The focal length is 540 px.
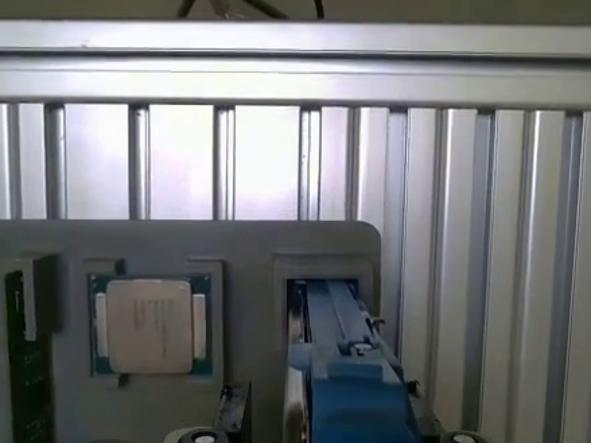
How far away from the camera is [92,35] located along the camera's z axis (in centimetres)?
24.3

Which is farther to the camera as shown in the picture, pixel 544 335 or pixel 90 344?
pixel 544 335

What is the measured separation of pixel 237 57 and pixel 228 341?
13.0 cm

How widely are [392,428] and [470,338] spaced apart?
158 mm

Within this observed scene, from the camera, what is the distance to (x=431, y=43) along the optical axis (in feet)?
0.817

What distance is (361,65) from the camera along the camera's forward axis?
24.8 cm

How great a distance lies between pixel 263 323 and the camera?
0.242m

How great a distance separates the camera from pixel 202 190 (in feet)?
0.807

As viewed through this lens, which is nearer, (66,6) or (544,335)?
(544,335)

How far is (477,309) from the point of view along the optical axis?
25.4 cm

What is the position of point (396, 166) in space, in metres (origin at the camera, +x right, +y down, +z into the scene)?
(0.047, -0.026, 0.251)

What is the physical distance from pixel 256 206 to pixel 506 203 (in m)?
0.117

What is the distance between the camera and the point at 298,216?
0.813ft

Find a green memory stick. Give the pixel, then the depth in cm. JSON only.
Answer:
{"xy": [30, 376], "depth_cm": 22.5}

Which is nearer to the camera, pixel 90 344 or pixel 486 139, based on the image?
pixel 90 344

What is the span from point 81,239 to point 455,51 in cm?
19.1

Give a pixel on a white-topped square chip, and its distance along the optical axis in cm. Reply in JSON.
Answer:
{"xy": [151, 325], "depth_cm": 22.8}

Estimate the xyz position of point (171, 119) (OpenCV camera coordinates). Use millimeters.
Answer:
(-57, -47, 246)

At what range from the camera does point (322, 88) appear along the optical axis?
247mm
